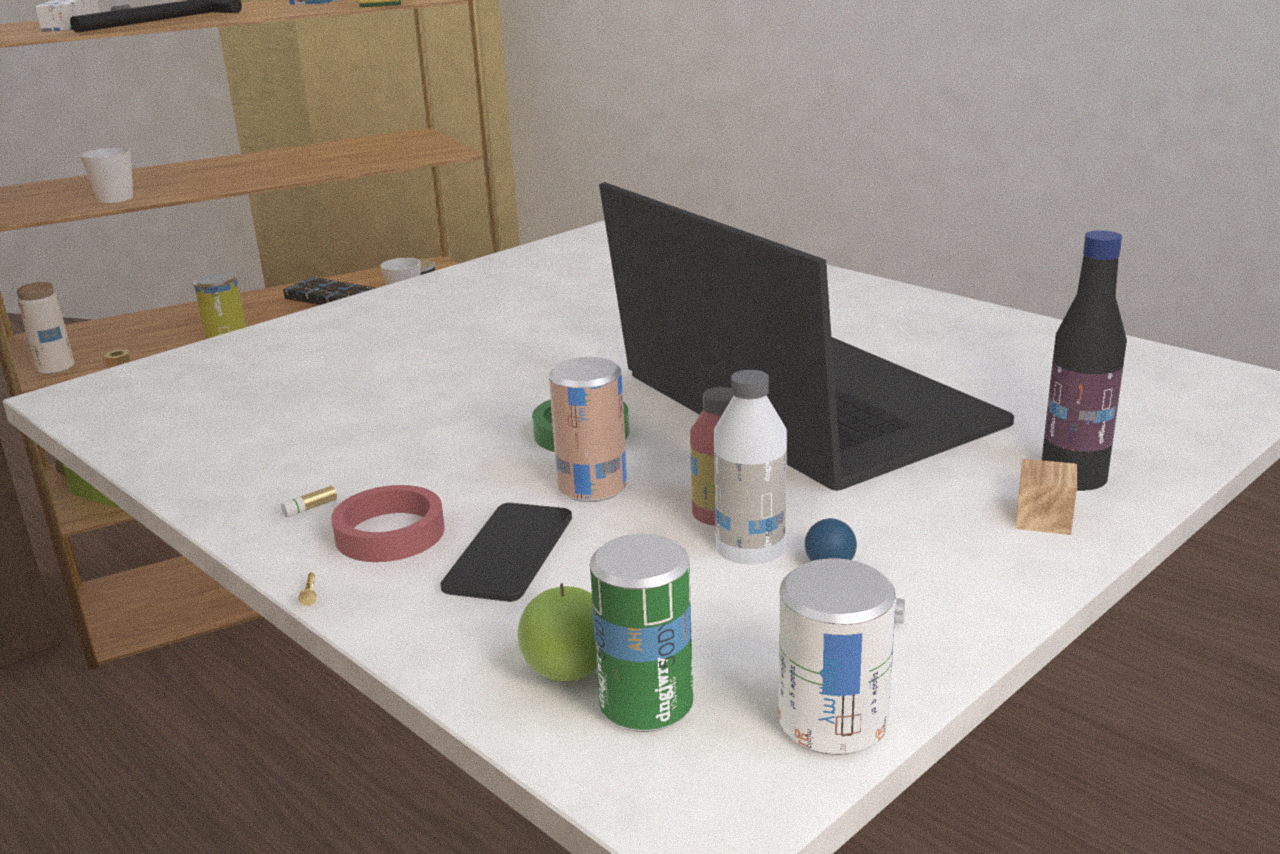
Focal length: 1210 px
Planning a pinch grasp: is the can @ [835, 655] narrower than the 10 cm finger gap?
yes
How long is the can @ [835, 655] physically (cm)?
about 12.6 cm
